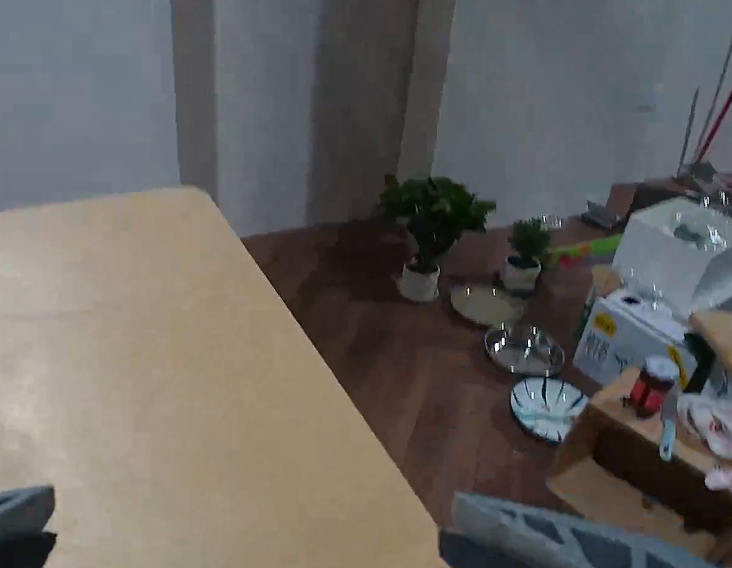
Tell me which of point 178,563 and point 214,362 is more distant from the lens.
point 214,362
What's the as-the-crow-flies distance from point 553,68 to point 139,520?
about 207.8 centimetres
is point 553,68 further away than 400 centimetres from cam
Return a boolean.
false
